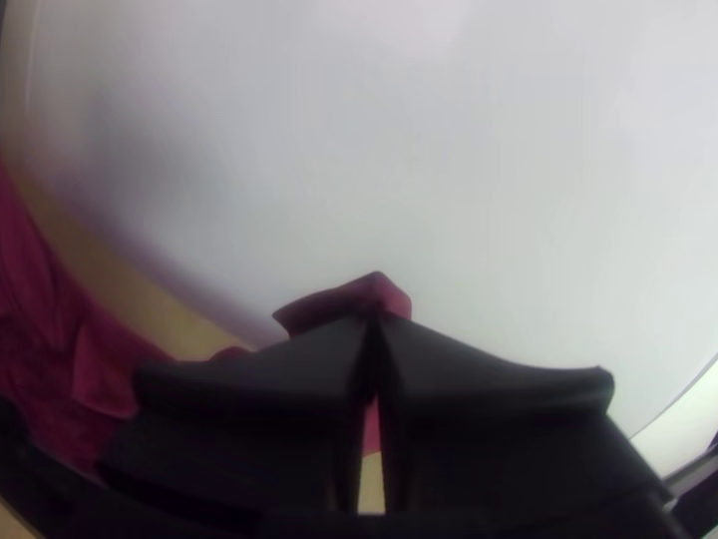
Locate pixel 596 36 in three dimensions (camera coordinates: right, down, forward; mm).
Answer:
(259, -245, 238)

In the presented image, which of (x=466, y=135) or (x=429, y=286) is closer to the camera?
(x=466, y=135)

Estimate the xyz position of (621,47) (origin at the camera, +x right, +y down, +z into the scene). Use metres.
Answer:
(0.292, -0.236, 0.233)

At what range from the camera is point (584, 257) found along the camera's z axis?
37.7 cm

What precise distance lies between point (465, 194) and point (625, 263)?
9.96 inches

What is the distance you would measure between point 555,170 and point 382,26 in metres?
0.26

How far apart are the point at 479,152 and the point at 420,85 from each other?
0.329ft

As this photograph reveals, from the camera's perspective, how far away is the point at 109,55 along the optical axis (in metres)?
0.40

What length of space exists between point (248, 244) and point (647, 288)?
0.61 meters

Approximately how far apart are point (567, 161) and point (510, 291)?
191 millimetres

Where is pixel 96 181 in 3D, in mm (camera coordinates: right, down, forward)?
(-571, -167, 560)

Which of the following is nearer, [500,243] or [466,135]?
[466,135]

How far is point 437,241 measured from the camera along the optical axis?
424mm

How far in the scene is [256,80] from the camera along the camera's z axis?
37.4 centimetres

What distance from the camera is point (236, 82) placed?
38.2 centimetres

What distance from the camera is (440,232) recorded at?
417 millimetres

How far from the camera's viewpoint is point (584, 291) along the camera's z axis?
402 mm

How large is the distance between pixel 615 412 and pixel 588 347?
239 mm

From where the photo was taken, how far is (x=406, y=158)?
380mm

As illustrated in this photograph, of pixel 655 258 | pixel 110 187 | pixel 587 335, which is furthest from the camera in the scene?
pixel 110 187

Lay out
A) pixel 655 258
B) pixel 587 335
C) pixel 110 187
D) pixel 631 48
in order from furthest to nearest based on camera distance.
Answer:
pixel 110 187
pixel 587 335
pixel 655 258
pixel 631 48

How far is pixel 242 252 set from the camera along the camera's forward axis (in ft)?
1.71

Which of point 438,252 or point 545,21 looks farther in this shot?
point 438,252
